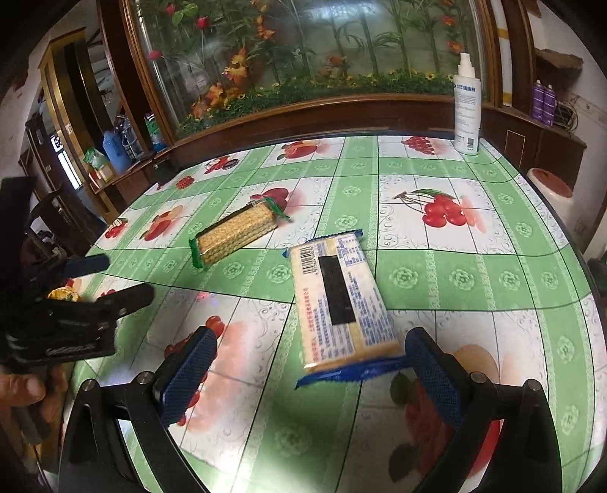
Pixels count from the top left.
The blue pack at (340, 303) further away than the green pack at (239, 233)? (yes/no)
no
Please tell me the depth of the spot at (209, 95) as seen from the camera.
920 mm
need distance the spot at (453, 161) to the green pack at (239, 233)
312 mm
Which has the lower depth value, the spot at (399, 316) or the spot at (140, 190)?
the spot at (399, 316)
Range to the spot at (453, 161)?
276 mm
